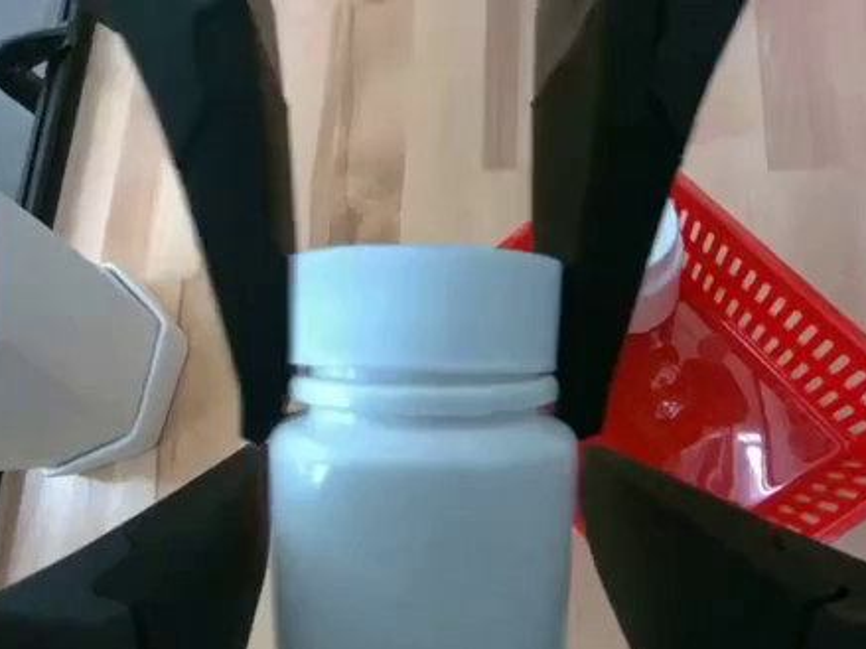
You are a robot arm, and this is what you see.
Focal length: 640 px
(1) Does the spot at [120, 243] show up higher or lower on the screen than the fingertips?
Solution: Higher
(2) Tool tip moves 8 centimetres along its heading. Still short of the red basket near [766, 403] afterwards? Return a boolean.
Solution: True
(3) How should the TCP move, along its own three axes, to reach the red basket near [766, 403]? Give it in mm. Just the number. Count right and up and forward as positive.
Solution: 157, -53, 151
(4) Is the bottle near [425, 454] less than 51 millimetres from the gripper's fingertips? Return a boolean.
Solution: True
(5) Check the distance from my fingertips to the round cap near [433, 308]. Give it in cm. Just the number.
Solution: 4.3
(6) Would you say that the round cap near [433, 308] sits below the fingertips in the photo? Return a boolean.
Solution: False
